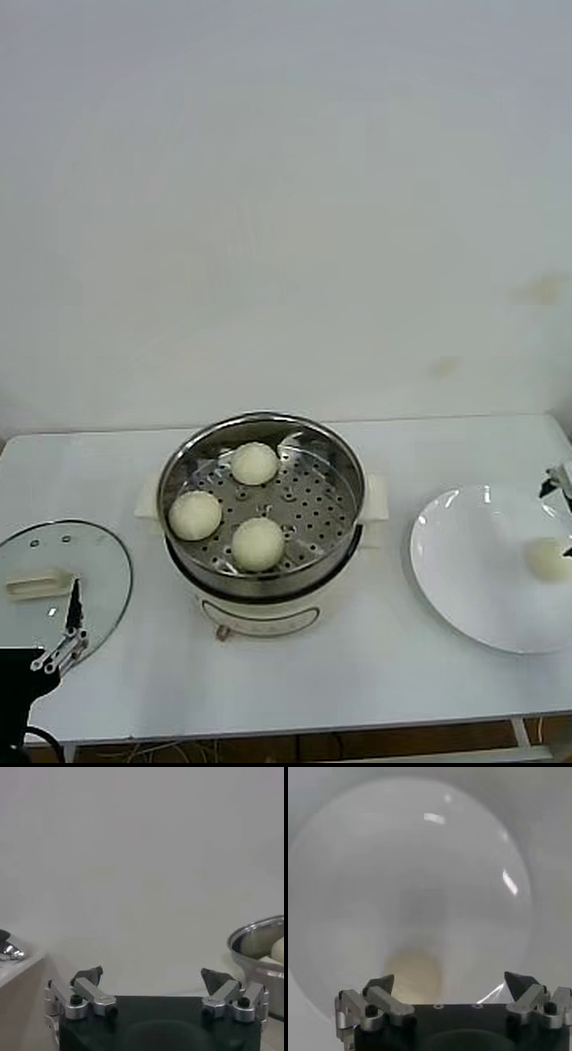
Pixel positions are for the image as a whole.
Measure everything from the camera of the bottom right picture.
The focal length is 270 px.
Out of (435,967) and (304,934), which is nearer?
(304,934)

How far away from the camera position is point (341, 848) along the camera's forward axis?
31.5cm

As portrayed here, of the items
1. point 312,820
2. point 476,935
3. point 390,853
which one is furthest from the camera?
point 476,935

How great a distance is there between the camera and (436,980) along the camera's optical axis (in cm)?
35.8

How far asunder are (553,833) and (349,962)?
13.21 inches

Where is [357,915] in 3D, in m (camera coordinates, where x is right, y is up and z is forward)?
(-0.086, -0.008, 0.328)

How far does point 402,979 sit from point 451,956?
0.234 ft

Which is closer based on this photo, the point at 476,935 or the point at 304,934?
the point at 304,934

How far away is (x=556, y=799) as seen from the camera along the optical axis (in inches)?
15.48

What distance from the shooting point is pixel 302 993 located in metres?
0.315

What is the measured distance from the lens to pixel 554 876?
40.1 centimetres

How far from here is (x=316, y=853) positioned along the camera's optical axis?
307 millimetres

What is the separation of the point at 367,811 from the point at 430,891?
120mm

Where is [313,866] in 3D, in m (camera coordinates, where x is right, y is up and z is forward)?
(-0.128, 0.047, 0.308)

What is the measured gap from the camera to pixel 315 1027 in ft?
1.071

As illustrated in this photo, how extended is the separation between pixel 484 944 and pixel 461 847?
134 mm

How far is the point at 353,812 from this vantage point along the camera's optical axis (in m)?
0.312
